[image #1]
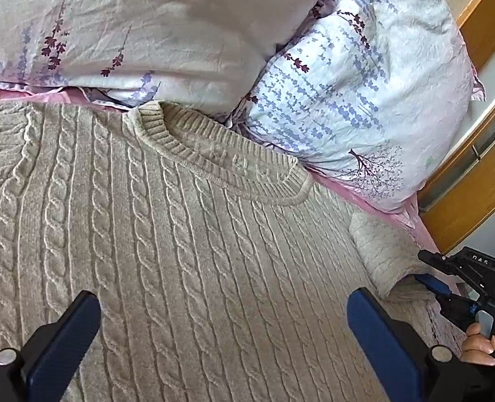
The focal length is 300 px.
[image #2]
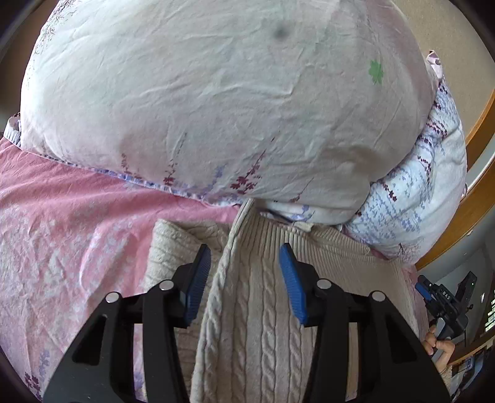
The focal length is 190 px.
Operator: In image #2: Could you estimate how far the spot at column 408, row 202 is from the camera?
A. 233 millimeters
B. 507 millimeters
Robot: A
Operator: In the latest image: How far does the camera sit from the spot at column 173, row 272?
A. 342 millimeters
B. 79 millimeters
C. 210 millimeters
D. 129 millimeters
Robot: D
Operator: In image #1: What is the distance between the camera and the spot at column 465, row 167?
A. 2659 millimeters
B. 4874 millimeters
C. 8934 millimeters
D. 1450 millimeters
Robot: D
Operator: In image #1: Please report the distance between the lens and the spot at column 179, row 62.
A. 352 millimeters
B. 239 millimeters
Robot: B
